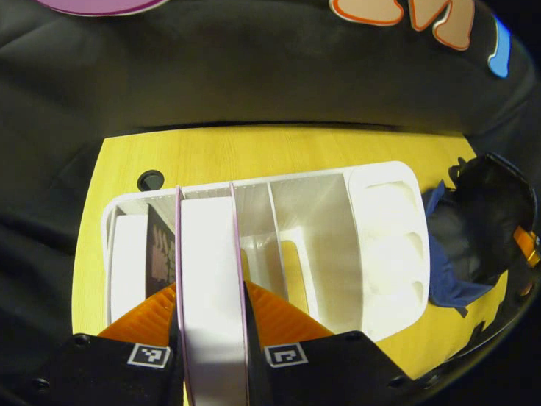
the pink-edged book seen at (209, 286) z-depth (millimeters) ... 120
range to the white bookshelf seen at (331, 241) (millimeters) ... 277
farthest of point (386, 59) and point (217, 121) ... point (217, 121)
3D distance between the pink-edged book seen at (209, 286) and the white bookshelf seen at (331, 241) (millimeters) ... 190
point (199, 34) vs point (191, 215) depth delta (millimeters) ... 56
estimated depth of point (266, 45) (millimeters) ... 229
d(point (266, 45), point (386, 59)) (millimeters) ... 186
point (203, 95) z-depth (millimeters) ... 309
